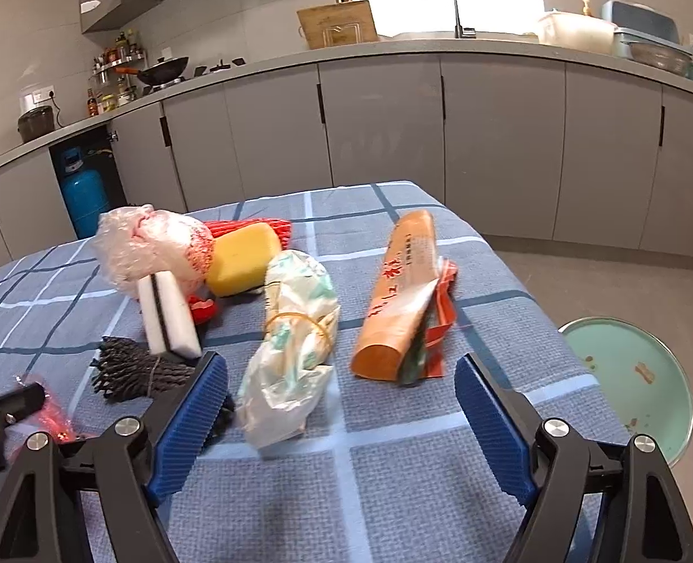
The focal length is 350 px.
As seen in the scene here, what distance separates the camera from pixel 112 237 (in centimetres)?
21.3

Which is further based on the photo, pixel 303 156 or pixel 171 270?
pixel 303 156

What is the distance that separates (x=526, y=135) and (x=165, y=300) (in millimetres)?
1154

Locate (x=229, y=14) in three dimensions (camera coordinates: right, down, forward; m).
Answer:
(-0.662, -1.518, 1.472)

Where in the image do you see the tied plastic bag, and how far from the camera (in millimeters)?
[294,347], 187 millimeters

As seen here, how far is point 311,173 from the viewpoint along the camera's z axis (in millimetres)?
1308

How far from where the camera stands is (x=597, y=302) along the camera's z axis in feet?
3.076

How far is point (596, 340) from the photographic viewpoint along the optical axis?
36.8 centimetres

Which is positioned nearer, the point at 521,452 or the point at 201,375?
the point at 521,452

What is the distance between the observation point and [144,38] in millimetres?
1655

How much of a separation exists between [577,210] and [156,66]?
2.075 m

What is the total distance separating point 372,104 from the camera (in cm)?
108.4

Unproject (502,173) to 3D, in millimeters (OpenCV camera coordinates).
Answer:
(540, -366, 1073)

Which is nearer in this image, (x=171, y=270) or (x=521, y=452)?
(x=521, y=452)

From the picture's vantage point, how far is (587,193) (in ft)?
3.257

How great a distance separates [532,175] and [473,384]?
46.58 inches

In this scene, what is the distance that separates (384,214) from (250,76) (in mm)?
1081

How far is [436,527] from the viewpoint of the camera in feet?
0.430
